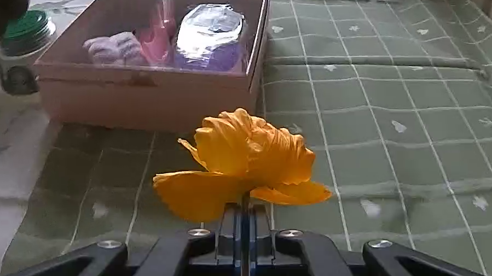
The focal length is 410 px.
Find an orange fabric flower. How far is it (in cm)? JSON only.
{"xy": [245, 161], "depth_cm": 14.4}
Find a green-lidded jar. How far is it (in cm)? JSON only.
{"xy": [26, 46], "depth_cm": 37.2}
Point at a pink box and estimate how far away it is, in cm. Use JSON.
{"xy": [149, 76], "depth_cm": 32.2}
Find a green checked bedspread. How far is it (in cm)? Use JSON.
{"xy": [401, 87], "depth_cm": 40.2}
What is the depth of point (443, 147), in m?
0.335
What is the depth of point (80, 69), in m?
0.326
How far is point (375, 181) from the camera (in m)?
0.304
